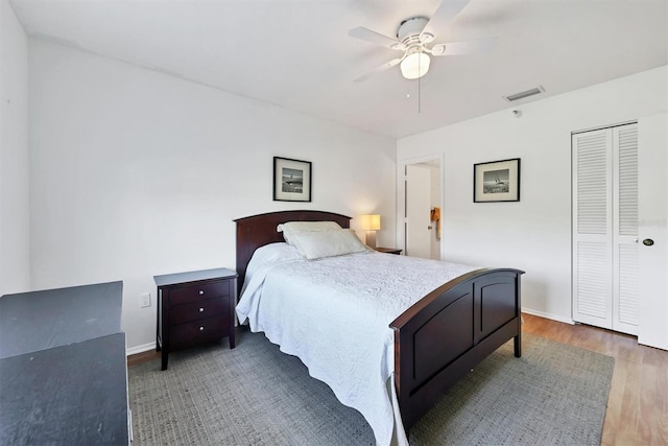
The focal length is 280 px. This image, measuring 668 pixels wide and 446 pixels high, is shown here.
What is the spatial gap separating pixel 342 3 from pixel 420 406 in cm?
233

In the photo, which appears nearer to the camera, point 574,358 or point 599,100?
point 574,358

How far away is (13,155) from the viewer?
1.71 metres

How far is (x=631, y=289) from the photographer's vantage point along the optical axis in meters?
2.65

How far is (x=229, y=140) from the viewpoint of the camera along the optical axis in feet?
9.43

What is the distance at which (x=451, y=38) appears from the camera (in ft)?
6.73

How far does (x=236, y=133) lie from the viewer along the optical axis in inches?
115

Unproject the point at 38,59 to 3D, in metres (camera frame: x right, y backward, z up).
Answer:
(-2.15, -2.01, 1.19)

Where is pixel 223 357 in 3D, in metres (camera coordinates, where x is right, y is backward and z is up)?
(-0.93, -2.33, -1.13)

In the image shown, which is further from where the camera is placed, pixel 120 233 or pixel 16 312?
pixel 120 233

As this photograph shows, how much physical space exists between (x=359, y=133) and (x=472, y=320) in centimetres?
306

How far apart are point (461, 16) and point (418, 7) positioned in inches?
13.8

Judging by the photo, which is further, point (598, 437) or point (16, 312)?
point (598, 437)

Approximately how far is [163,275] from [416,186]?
3.95 meters

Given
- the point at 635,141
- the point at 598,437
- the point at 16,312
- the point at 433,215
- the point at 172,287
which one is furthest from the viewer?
the point at 433,215

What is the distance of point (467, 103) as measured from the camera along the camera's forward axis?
10.5 feet

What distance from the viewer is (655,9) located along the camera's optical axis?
5.79 feet

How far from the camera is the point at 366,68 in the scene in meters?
2.45

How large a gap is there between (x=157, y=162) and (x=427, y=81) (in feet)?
8.61

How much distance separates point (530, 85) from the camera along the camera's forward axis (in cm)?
276

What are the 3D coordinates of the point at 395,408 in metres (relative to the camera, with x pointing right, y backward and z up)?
(0.28, -1.26, -0.85)

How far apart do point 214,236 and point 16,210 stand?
4.36ft

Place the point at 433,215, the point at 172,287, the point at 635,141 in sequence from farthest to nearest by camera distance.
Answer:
the point at 433,215
the point at 635,141
the point at 172,287
